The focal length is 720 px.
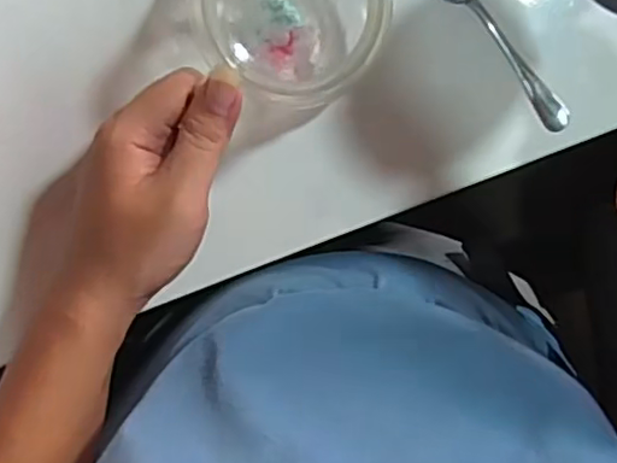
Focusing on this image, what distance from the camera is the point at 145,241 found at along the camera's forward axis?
32.1 cm

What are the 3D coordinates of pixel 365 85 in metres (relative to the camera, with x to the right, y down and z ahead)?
(0.035, -0.087, 0.428)

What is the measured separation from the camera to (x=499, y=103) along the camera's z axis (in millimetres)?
436

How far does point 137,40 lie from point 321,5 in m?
0.11

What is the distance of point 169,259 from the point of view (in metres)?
0.33

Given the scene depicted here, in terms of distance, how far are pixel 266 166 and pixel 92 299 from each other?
0.14 metres

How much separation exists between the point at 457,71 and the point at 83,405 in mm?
279

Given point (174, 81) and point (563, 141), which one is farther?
point (563, 141)

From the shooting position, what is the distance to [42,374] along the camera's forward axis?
0.33 m

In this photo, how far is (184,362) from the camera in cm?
34.4

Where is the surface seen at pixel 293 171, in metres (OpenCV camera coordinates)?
(-0.008, -0.036, 0.436)

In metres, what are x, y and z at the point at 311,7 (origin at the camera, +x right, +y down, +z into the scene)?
(0.003, -0.131, 0.423)

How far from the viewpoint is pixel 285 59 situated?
15.90 inches

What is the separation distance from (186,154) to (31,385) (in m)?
0.12

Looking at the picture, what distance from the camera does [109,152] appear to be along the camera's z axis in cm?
32.3

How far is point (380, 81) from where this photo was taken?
0.43m

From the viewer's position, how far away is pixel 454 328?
34.2cm

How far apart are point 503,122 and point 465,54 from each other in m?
0.05

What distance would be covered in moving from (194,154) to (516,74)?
219mm

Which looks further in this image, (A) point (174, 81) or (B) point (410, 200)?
(B) point (410, 200)
